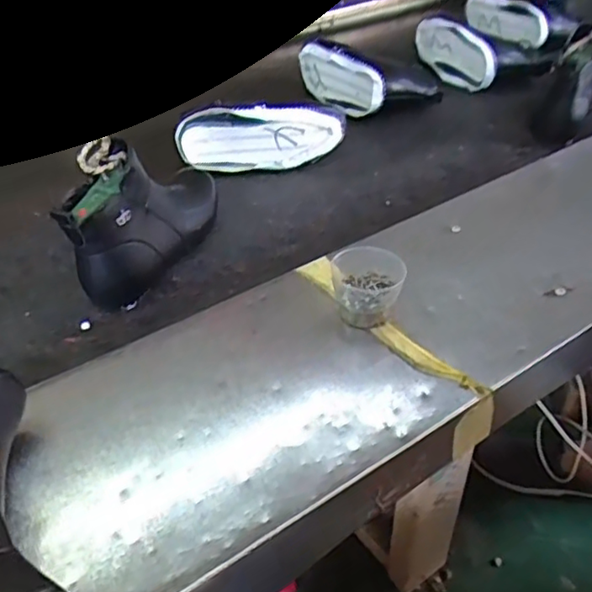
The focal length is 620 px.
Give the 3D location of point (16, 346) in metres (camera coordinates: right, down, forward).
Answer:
(-0.272, 0.049, 0.605)

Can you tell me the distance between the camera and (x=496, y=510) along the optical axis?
1.190 meters

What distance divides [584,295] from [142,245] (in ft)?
1.407

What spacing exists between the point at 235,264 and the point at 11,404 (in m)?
0.299

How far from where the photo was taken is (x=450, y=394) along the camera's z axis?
48.2 cm

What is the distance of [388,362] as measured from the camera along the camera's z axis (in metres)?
0.513

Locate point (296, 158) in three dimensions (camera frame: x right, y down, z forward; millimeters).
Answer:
(1, -186, 843)

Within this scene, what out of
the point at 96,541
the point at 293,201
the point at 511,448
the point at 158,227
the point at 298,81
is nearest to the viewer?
the point at 96,541

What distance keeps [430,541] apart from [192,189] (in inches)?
26.02

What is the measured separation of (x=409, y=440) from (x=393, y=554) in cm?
65.5

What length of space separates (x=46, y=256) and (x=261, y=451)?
1.317 feet

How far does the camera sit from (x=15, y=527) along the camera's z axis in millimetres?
412

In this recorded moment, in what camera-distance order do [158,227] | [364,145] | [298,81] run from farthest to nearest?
[298,81] > [364,145] > [158,227]

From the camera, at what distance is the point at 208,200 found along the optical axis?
2.433 ft

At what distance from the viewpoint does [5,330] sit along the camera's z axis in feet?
2.050

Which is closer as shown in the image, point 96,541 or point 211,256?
point 96,541

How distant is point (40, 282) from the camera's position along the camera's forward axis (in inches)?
26.83

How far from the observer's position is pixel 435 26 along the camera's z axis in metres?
1.093

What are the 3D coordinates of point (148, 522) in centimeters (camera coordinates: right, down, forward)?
(-9.9, 15.2, 41.6)

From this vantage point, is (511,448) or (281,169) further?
(511,448)

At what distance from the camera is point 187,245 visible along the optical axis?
693 millimetres

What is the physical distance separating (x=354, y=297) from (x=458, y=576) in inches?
31.26
